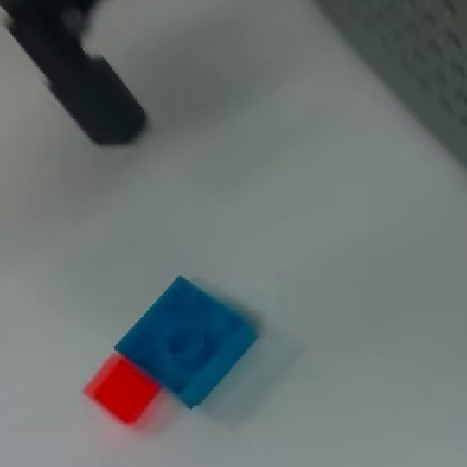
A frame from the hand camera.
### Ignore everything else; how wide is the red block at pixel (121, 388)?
about 1.8 cm

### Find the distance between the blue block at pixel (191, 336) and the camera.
about 32.4 cm

